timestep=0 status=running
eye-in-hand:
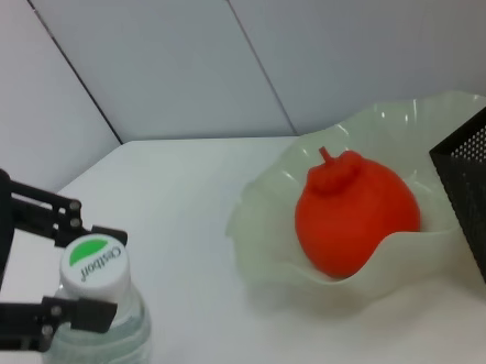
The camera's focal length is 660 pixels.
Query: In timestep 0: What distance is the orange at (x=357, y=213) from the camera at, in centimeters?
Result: 44.7 cm
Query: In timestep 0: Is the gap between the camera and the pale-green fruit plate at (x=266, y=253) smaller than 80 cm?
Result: yes
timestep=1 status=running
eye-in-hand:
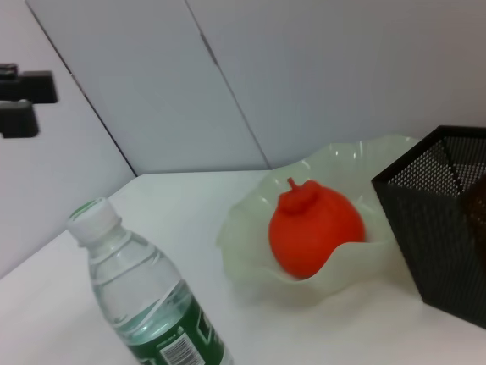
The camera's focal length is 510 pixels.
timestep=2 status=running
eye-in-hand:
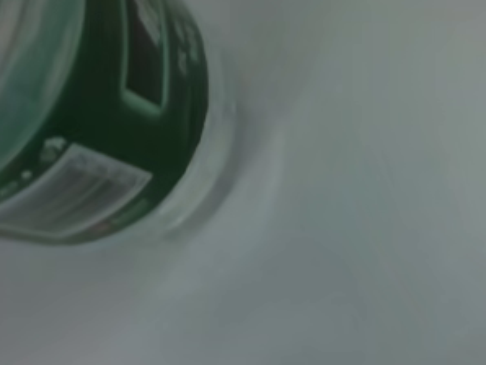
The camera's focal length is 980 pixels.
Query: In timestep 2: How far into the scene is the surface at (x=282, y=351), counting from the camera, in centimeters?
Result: 20.8 cm
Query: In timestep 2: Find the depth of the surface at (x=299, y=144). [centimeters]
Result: 21.4 cm
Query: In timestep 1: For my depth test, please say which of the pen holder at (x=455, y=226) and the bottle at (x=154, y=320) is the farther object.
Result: the bottle
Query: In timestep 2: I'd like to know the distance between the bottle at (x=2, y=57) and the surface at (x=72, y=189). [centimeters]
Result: 3.6 cm
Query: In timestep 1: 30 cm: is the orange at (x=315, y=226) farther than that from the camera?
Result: yes
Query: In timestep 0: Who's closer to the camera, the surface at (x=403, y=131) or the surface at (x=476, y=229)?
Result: the surface at (x=476, y=229)
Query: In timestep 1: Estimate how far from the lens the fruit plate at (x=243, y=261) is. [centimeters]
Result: 47.8 cm
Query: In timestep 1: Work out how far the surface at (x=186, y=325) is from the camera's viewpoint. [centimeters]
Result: 36.4 cm
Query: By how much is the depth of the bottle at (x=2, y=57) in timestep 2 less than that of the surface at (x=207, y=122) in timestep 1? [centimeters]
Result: 66.8 cm
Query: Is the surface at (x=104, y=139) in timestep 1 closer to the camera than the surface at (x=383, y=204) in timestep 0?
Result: no
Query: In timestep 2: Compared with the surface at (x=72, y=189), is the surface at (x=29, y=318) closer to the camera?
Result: no
